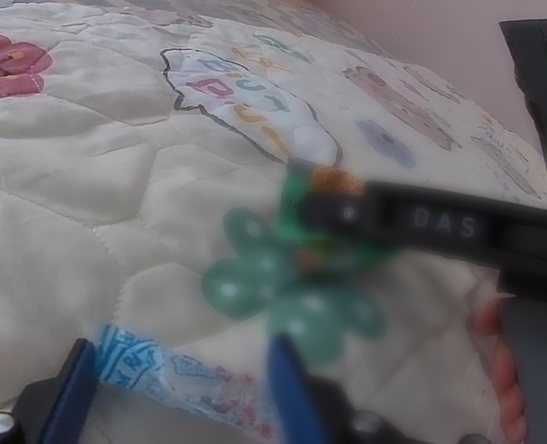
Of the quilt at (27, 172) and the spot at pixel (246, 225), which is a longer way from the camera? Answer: Of the quilt at (27, 172) and the spot at pixel (246, 225), the camera is farther from the spot at pixel (246, 225).
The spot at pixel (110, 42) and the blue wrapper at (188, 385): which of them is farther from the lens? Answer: Between the spot at pixel (110, 42) and the blue wrapper at (188, 385), the object deeper in the scene is the spot at pixel (110, 42).
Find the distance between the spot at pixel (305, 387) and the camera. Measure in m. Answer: The camera is separated from the spot at pixel (305, 387) by 0.093 m.
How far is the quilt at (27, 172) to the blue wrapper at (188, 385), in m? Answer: The estimated distance from the blue wrapper at (188, 385) to the quilt at (27, 172) is 0.114 m.
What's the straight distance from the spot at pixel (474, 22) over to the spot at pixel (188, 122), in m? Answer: The Euclidean distance from the spot at pixel (474, 22) to the spot at pixel (188, 122) measures 1.607 m.
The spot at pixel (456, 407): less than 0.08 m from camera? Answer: No
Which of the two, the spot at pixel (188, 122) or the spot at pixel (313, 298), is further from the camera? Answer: Depth comparison of the spot at pixel (188, 122) and the spot at pixel (313, 298): the farther is the spot at pixel (188, 122).
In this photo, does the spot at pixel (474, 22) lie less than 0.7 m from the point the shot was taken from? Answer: No
